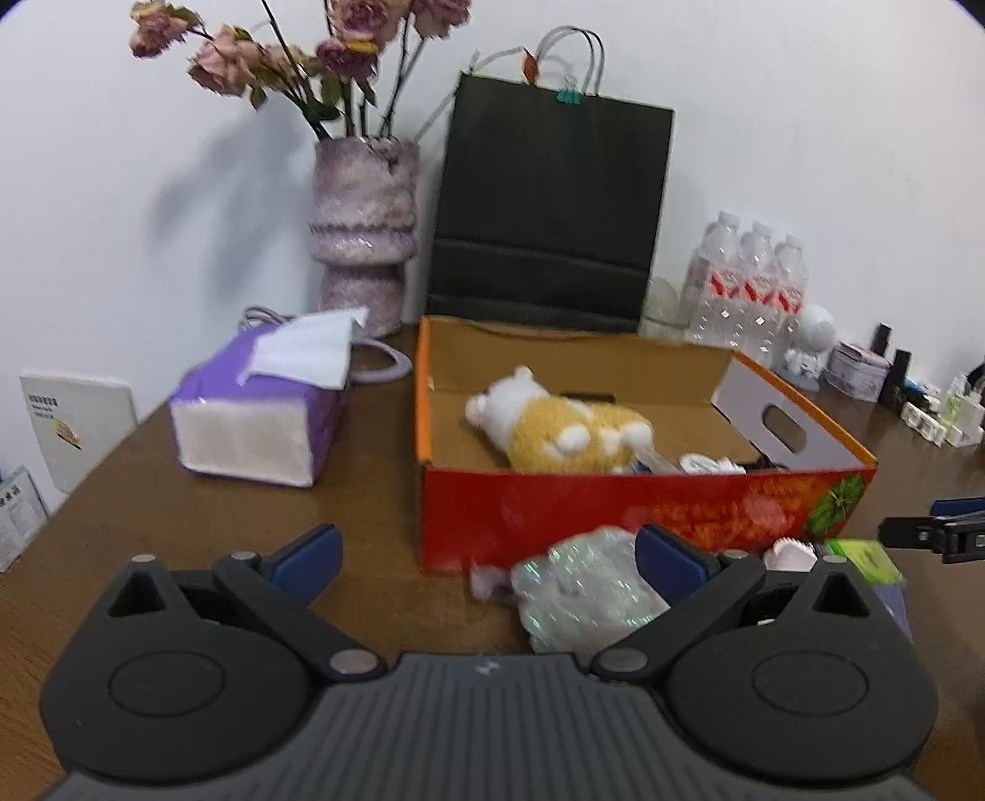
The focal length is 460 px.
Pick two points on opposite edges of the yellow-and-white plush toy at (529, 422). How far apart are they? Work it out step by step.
True size ≈ 13.1 cm
Edge pixels: (469, 398), (631, 463)
Apparent size = √((631 − 469)² + (463 − 398)²) = 175 px
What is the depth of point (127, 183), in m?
0.51
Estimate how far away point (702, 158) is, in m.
0.54
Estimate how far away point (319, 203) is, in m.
0.46
